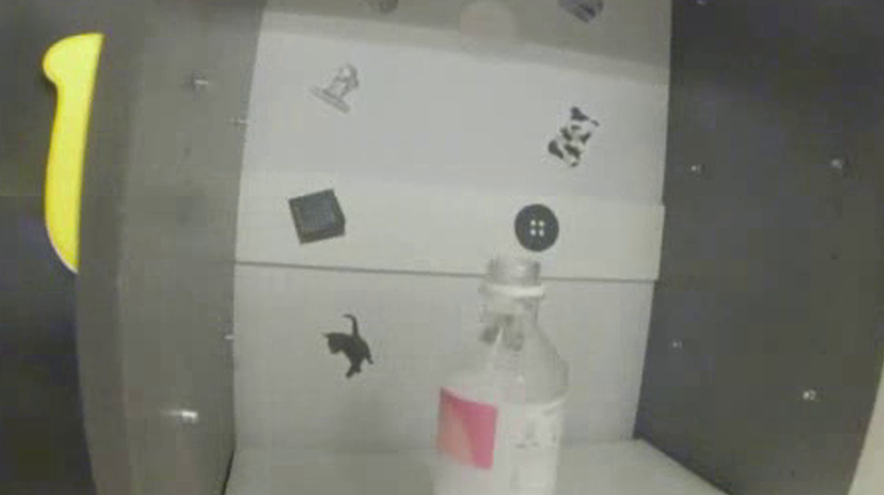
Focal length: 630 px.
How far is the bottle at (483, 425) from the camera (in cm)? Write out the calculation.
Real size ≈ 6.1 cm
Edge pixels: (439, 421), (562, 434)
Apparent size = √((562 - 439)² + (434 - 421)²) = 124 px
Depth = focal length × real size / apparent size = 630 × 6.1 / 124 = 31.0 cm
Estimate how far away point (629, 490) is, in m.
0.44
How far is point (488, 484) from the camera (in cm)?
29.3
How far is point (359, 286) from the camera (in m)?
0.46
